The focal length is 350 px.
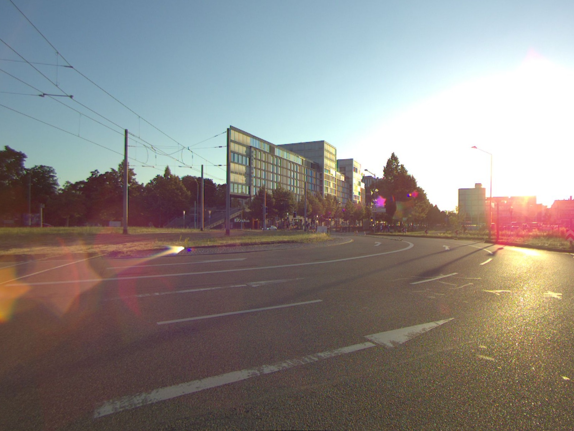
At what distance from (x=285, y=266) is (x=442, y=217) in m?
66.0

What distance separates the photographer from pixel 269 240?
1941 cm

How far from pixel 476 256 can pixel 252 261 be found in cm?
912

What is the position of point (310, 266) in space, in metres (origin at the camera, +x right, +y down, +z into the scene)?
(0.69, 1.45, 10.40)

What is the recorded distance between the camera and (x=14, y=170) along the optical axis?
249 feet

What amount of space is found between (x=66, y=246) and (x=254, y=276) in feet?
33.6

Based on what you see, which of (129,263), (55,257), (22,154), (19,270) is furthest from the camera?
(22,154)

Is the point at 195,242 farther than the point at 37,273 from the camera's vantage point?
Yes

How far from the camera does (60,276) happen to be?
27.3 ft

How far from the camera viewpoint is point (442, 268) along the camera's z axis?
34.0ft

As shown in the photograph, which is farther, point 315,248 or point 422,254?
point 315,248

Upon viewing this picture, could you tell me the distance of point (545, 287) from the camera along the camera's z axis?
25.3 feet

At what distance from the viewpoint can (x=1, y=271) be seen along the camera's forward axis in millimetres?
8756

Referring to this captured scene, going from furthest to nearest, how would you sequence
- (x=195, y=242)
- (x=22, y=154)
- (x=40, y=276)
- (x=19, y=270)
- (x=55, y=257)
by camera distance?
(x=22, y=154)
(x=195, y=242)
(x=55, y=257)
(x=19, y=270)
(x=40, y=276)

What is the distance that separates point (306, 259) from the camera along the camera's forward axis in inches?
470

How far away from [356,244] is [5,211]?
8132 centimetres

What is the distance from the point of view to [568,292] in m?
7.19

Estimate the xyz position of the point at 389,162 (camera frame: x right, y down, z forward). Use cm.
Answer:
(2004, -1000, 6868)

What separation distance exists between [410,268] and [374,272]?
1379mm

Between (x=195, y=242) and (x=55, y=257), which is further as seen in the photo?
(x=195, y=242)

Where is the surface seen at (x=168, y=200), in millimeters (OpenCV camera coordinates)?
(-23622, -2815, 71071)

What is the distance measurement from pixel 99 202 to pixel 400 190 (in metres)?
57.5

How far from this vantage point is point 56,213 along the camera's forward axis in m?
78.3
